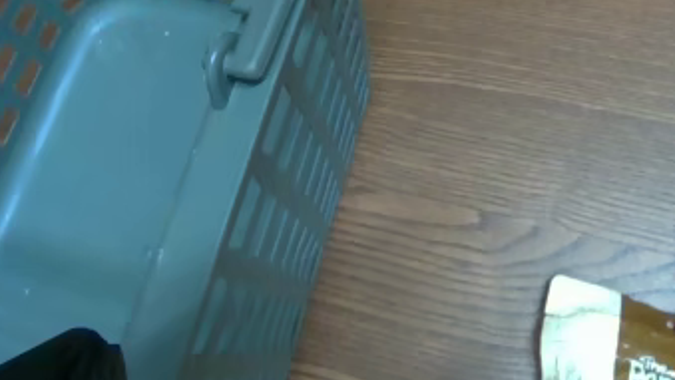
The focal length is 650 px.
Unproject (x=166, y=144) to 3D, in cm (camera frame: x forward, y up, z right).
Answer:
(47.3, 3.3, -11.9)

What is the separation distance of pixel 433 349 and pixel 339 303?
68 mm

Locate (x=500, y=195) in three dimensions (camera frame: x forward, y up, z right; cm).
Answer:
(42.9, -0.4, 11.1)

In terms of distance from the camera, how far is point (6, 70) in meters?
0.445

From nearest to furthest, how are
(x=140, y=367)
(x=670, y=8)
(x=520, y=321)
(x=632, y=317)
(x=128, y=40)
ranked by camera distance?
(x=140, y=367) → (x=632, y=317) → (x=520, y=321) → (x=670, y=8) → (x=128, y=40)

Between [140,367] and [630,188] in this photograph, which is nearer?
[140,367]

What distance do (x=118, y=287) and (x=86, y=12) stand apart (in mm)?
206

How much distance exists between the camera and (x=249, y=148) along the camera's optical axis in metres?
0.169

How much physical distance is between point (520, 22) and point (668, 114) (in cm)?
12.3

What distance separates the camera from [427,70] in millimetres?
463

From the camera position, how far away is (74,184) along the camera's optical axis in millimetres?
474

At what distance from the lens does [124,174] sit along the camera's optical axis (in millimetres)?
471

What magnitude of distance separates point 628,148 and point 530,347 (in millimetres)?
148

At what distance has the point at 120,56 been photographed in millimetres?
497

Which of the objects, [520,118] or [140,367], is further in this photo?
[520,118]

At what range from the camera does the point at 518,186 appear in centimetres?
42.7

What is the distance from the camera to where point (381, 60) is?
18.63 inches

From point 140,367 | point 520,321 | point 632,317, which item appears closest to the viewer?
point 140,367

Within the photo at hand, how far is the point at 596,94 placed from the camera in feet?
1.415

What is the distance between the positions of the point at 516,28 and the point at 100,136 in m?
0.309

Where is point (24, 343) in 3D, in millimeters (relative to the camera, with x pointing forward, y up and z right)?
(443, -96, -195)

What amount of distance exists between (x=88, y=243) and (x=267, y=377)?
189 millimetres

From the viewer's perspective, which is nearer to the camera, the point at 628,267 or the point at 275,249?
the point at 275,249
